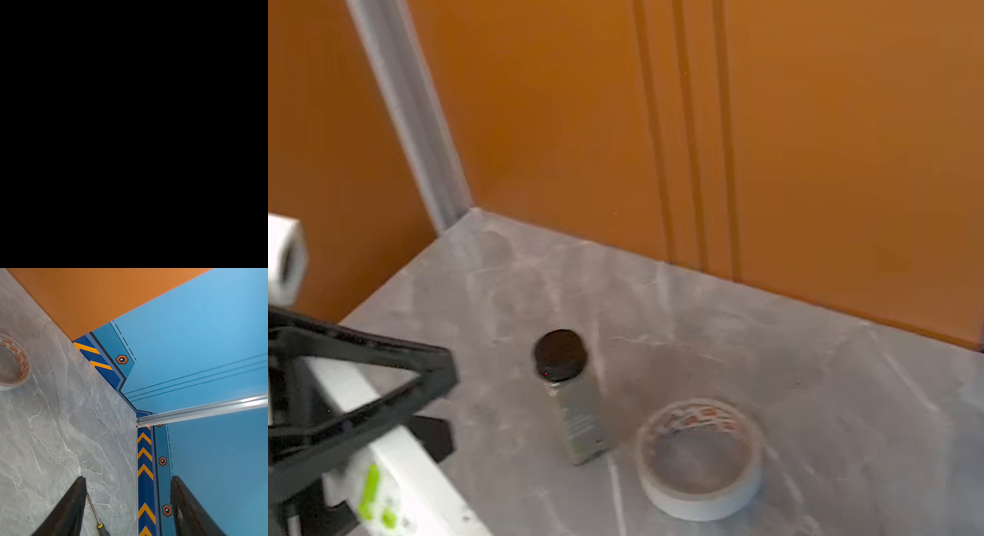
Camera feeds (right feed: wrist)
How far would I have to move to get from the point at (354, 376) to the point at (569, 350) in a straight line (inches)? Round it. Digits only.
11
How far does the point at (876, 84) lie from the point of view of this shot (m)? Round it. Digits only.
0.53
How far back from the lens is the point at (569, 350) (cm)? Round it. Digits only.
51
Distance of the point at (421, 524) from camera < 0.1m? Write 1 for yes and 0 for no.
0
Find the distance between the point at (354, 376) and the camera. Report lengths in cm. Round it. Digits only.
24
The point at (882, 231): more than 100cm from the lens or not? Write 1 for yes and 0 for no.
0
